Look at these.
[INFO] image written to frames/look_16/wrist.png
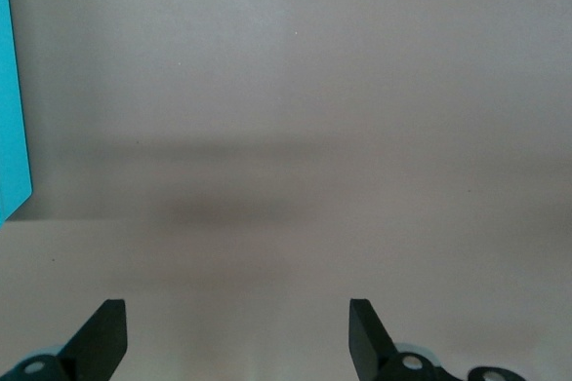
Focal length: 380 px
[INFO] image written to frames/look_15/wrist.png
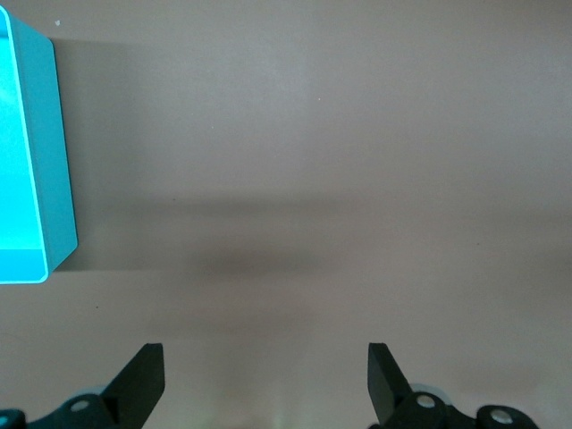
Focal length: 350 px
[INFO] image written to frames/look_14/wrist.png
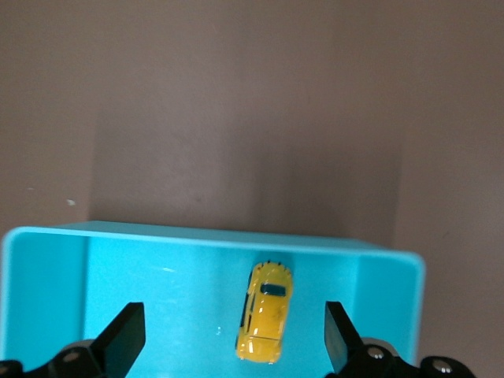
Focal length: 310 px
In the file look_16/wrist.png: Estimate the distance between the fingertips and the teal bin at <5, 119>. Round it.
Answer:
About 44 cm.
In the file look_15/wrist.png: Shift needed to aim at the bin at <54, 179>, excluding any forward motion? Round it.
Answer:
30 cm left and 9 cm up, roughly.
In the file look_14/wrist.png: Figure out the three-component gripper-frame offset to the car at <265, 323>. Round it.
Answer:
Move the gripper 2 cm right, 7 cm down and 11 cm forward.
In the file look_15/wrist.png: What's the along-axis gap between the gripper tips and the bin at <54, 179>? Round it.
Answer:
31 cm forward.
